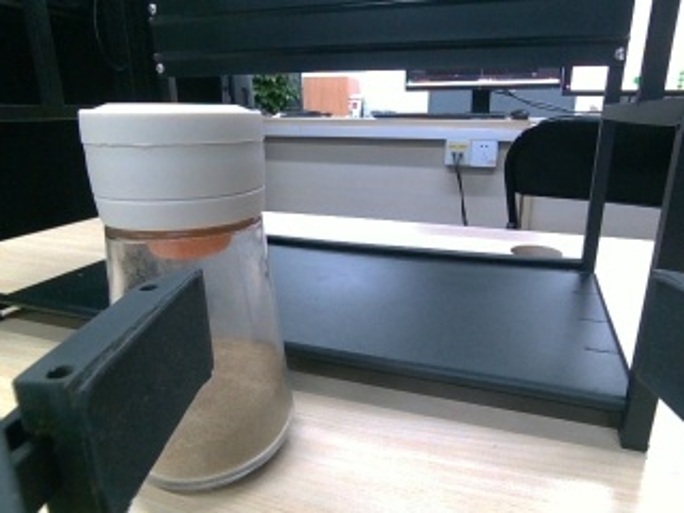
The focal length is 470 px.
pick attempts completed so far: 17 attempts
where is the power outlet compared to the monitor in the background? the outlet is below the monitor, on the panel under the desk's edge.
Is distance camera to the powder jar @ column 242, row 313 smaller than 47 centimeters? yep
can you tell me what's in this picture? a glass jar with a white lid and brownish powder inside stands on a light wood table by a dark gripper finger, with a black metal rack and an office behind it.
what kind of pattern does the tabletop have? it has a light wood grain pattern.
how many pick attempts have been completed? 17 attempts
